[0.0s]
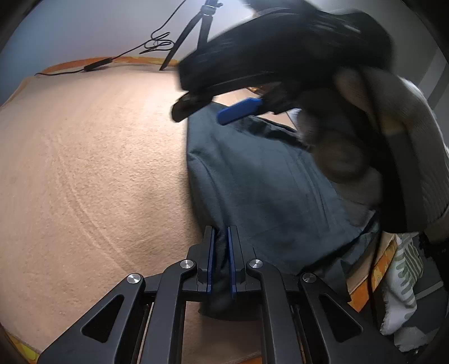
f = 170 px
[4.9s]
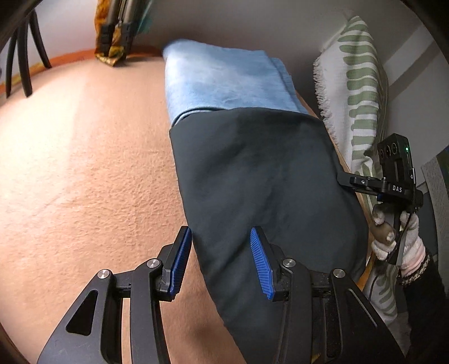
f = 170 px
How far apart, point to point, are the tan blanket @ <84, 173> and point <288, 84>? 14.6 inches.
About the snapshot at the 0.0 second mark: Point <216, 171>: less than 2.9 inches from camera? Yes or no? No.
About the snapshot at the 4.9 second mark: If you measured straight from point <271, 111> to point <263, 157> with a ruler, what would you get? 2.5 inches.
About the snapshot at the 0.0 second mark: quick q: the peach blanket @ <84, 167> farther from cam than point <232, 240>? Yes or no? Yes.
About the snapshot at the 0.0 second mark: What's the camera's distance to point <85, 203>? 4.7 inches.
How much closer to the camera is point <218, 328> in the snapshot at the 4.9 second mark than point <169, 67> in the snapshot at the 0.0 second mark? 9.5 inches.
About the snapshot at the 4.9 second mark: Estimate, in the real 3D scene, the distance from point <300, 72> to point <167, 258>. 27.4 inches.
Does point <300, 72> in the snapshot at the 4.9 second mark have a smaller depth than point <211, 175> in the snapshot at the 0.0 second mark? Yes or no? No.
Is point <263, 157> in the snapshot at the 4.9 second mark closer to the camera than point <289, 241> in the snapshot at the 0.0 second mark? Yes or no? No.
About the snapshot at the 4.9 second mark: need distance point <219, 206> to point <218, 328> 4.5 inches.
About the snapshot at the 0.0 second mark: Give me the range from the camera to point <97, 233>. 4.4 inches.
